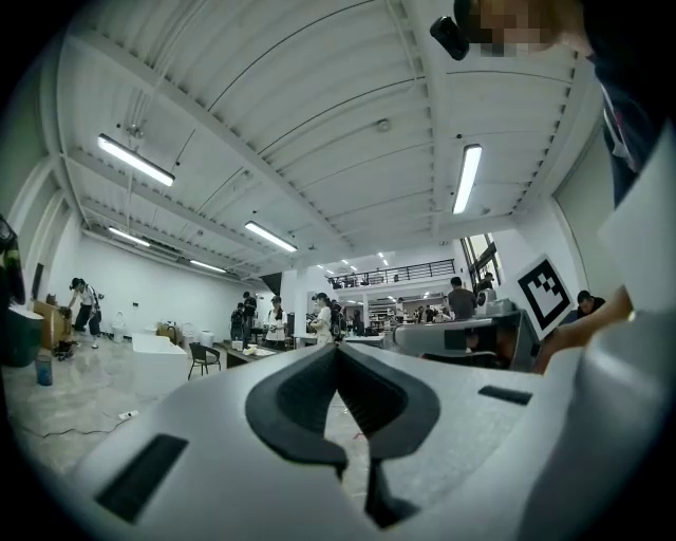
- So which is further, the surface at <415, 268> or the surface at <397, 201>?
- the surface at <415, 268>
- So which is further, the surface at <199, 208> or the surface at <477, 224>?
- the surface at <477, 224>
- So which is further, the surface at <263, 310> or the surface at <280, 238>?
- the surface at <263, 310>
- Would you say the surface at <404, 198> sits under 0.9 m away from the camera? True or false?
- false
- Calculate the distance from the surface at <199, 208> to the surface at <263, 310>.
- 3.69 m
